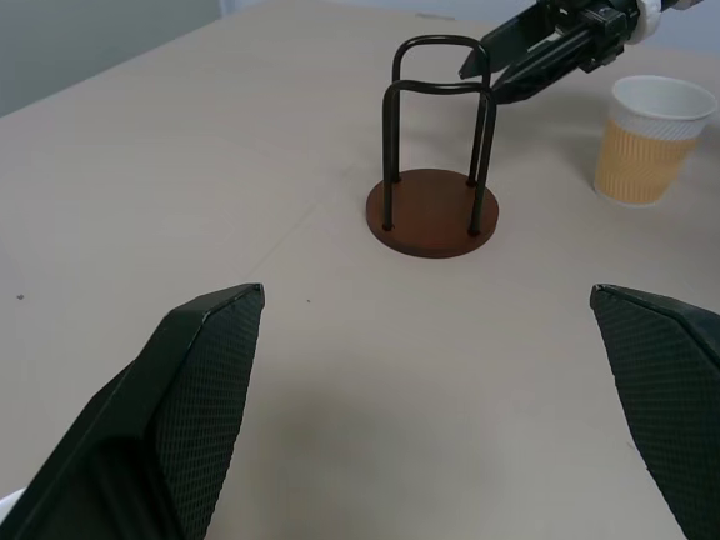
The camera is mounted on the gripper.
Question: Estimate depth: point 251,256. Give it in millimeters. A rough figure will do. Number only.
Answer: 365

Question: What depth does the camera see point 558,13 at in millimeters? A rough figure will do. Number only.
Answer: 338

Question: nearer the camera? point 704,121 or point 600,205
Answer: point 704,121

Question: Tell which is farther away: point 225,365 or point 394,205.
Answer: point 394,205

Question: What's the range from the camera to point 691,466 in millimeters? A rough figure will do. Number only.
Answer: 70

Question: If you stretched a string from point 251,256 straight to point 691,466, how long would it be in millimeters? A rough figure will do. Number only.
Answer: 323

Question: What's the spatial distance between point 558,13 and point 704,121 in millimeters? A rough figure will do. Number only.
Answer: 126

